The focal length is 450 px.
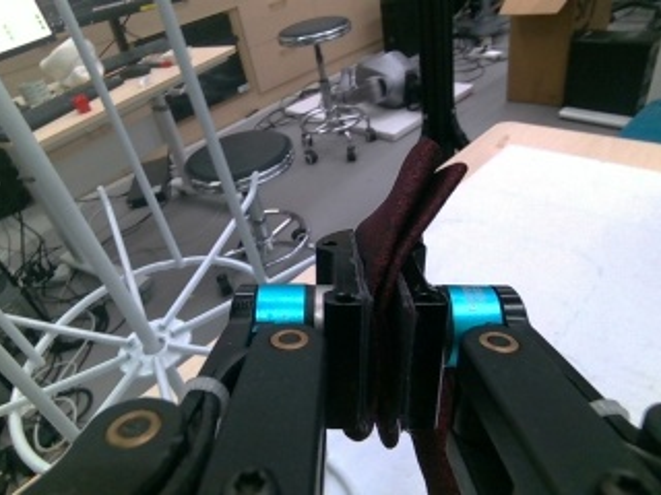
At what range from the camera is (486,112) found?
7.659 feet

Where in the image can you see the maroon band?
[397,300]

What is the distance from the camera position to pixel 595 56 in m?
1.98

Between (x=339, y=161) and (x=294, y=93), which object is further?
(x=294, y=93)

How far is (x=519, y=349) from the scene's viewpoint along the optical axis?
69 mm

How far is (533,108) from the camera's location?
2283mm

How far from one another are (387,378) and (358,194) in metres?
1.80

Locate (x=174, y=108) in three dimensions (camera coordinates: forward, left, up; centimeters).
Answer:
(250.9, 88.6, 79.1)

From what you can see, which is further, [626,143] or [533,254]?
[626,143]

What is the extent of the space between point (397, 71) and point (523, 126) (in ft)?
5.68

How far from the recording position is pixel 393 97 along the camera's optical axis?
93.02 inches

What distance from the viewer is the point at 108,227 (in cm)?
198.7

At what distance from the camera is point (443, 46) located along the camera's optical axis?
1405mm

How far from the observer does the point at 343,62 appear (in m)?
3.22

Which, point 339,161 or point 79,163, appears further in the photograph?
point 339,161

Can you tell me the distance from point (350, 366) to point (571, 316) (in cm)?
38.1

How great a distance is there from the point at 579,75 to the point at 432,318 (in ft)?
7.93

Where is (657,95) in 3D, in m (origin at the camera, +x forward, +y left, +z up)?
(1.847, -1.342, 0.623)
